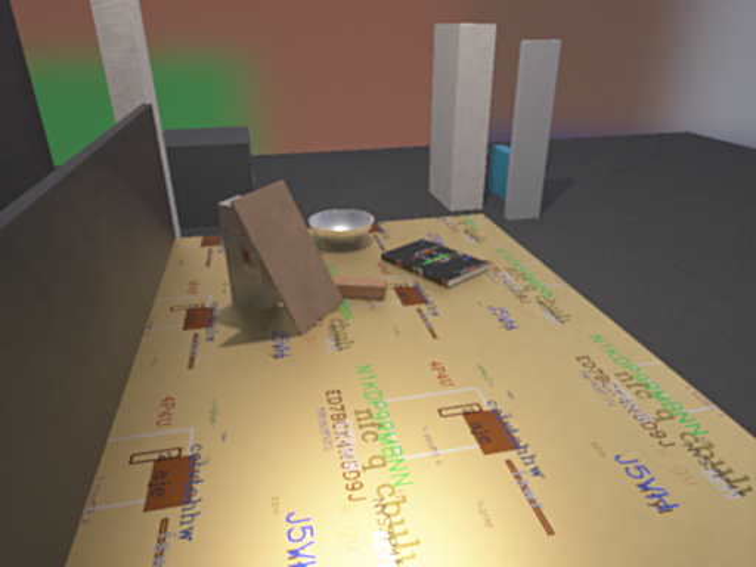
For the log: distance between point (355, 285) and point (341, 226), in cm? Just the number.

36.0

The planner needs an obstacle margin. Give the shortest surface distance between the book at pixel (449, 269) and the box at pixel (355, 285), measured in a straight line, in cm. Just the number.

9.2

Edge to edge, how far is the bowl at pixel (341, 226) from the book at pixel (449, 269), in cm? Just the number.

8.6

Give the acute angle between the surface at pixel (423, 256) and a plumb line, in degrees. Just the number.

90

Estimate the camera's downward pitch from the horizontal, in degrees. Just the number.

26

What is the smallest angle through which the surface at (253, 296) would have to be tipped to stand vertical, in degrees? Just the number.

0

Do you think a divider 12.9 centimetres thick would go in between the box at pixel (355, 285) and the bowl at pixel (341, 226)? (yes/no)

Yes.

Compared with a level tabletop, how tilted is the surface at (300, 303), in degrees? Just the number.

62

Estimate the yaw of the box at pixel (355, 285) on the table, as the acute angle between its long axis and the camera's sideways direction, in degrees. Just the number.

8

